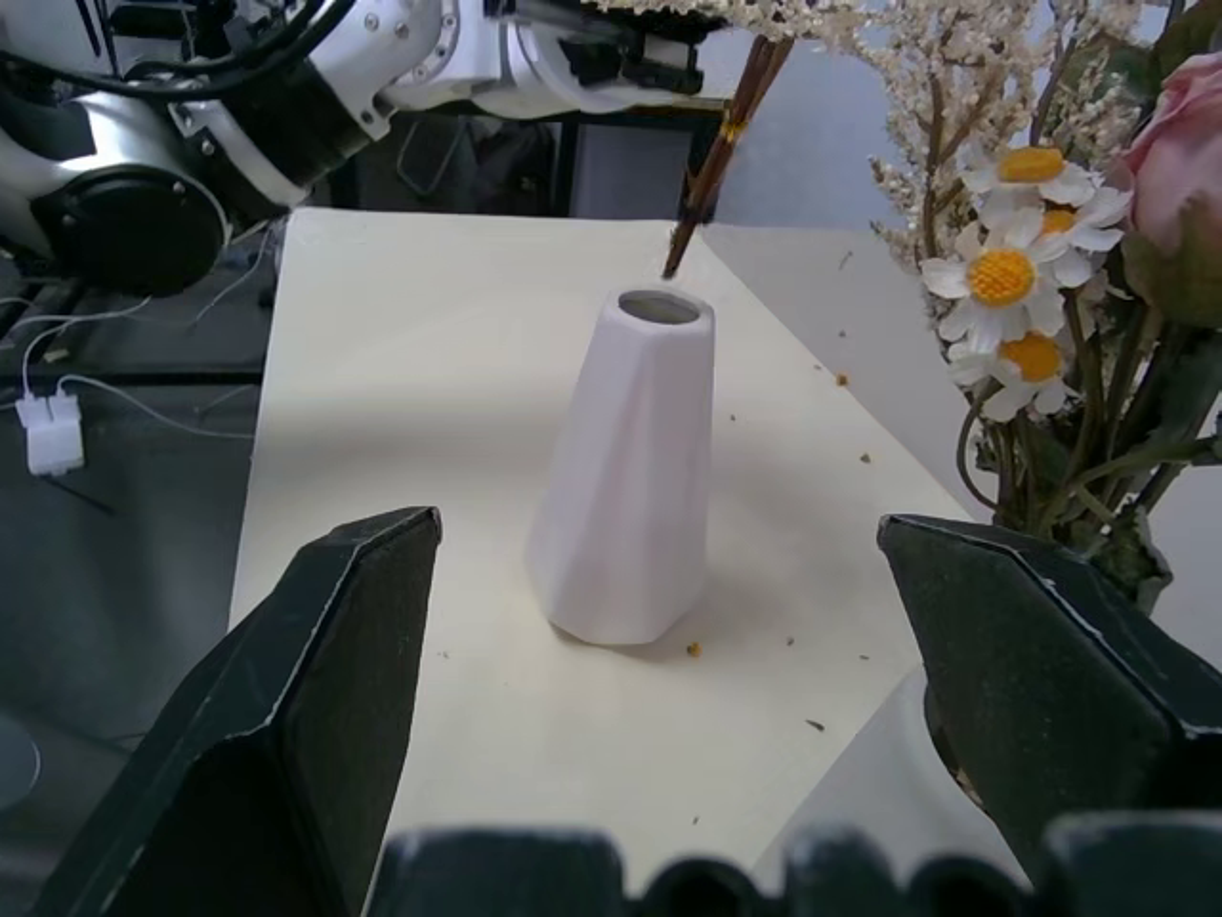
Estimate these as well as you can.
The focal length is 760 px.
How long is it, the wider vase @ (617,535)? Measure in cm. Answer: approx. 14.6 cm
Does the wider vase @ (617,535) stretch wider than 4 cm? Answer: yep
